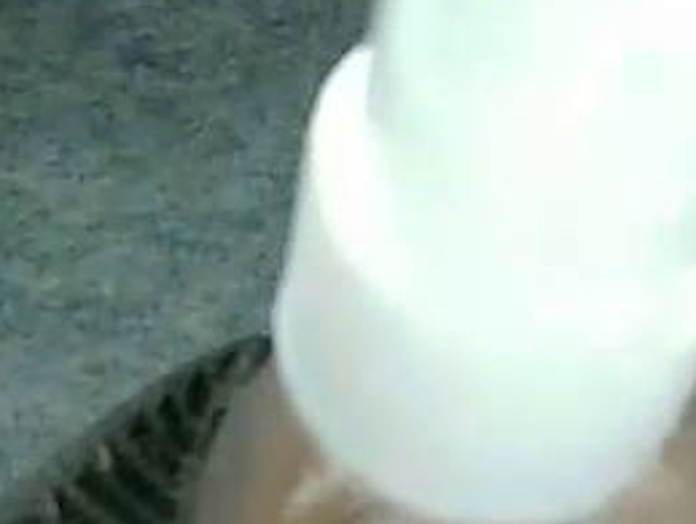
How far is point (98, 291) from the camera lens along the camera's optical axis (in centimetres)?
20.5

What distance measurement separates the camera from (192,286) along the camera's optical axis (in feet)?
0.67

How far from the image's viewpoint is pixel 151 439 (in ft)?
0.35

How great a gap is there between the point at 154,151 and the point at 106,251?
0.02m

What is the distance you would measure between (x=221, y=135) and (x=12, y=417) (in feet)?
0.21

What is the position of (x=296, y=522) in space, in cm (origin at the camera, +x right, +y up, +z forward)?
(-0.4, -1.9, 9.3)

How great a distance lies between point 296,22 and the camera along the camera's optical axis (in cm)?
24.2

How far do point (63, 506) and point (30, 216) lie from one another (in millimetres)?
125

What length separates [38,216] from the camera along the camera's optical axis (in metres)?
0.21

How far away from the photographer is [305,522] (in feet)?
0.30

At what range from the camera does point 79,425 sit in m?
0.19

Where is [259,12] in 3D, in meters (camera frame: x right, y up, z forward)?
(-0.018, 0.051, 0.244)

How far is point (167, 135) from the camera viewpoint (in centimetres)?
22.5

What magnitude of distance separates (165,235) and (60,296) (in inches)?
0.80

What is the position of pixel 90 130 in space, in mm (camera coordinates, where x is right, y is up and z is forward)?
(-48, 25, 226)

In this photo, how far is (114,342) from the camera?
19.9cm
